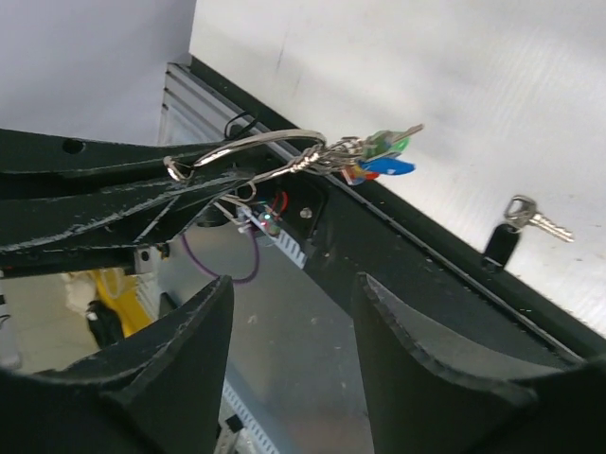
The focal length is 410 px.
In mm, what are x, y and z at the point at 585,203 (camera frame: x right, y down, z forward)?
(209, -17, 303)

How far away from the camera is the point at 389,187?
422 millimetres

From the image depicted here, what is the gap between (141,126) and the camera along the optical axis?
73.2 cm

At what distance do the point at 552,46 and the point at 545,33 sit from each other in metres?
0.011

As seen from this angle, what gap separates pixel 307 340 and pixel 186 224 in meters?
0.373

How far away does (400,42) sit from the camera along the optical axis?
383 mm

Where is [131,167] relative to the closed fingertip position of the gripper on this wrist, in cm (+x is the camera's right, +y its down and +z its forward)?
(-7.8, -4.7, 4.4)

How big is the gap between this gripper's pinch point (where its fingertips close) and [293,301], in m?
0.427

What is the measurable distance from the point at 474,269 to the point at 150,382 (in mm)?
363

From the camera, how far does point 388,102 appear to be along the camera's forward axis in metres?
0.404

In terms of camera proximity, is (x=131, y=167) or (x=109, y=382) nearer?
(x=109, y=382)

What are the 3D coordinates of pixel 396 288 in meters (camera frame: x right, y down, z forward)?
(0.100, 0.066, 0.441)

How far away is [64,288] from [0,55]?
2466mm

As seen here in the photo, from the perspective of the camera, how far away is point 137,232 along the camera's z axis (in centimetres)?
22.0

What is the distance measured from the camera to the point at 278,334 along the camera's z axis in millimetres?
606

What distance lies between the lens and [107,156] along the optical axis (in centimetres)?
19.2

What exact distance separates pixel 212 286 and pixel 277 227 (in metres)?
0.434

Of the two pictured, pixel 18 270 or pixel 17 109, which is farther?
pixel 17 109

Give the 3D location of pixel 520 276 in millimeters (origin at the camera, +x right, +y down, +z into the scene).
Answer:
(183, 42, 345)

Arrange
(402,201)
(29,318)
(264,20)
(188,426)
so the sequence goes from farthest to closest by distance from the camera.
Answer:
(29,318)
(264,20)
(402,201)
(188,426)

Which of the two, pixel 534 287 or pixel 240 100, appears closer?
pixel 534 287

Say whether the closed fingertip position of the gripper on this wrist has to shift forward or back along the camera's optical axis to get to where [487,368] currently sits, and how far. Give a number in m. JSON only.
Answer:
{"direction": "back", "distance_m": 0.086}

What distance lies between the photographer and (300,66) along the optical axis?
477mm

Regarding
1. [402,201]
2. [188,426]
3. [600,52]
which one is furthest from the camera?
[402,201]

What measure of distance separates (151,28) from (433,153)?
1.682 ft

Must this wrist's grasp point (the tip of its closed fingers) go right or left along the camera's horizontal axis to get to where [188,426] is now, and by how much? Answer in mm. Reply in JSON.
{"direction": "left", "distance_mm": 20}

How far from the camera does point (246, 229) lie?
615mm
